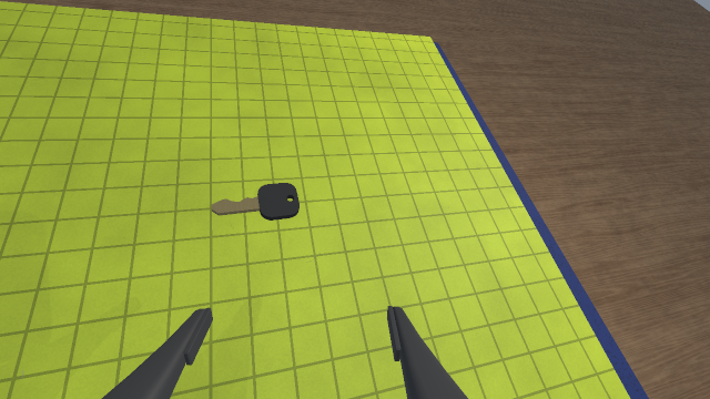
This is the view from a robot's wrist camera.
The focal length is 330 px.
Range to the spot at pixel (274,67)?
0.237 m

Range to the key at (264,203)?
0.172 m

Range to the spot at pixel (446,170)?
0.218 m

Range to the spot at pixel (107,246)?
0.147 m

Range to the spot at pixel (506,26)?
2.129 m

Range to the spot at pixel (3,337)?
0.122 m

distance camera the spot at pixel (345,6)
1.834 m

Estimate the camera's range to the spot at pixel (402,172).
0.208 m

